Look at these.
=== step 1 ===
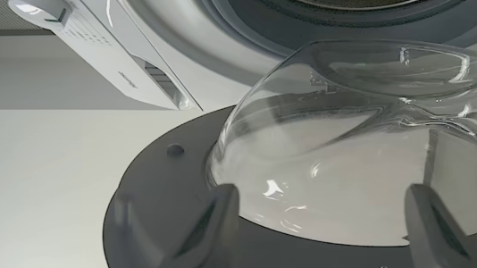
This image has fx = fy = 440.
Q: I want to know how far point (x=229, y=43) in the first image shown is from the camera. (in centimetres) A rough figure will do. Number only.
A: 52
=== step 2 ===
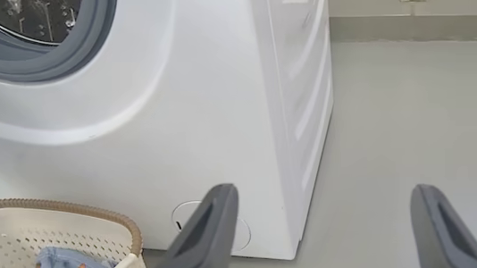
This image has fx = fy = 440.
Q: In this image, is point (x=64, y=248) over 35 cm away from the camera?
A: yes
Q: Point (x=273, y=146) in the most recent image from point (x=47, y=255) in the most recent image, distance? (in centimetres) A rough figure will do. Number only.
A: 36
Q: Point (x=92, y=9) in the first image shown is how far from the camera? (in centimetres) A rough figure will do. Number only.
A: 46
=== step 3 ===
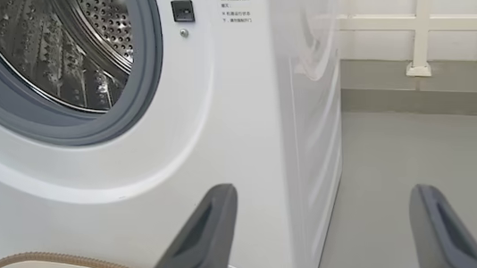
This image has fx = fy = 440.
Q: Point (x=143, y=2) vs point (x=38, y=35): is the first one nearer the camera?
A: yes
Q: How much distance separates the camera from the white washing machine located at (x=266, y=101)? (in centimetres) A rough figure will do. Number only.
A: 44
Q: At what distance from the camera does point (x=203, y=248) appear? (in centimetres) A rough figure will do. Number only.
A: 8
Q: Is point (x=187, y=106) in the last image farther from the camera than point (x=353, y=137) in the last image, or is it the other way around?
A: point (x=353, y=137) in the last image
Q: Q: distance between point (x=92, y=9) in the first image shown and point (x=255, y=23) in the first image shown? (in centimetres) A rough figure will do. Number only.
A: 17
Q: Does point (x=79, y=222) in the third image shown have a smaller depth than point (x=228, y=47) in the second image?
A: no
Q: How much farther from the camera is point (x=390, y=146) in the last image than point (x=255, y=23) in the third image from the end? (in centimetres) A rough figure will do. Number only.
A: 53
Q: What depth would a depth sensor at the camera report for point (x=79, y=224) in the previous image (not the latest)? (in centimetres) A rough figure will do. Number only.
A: 60
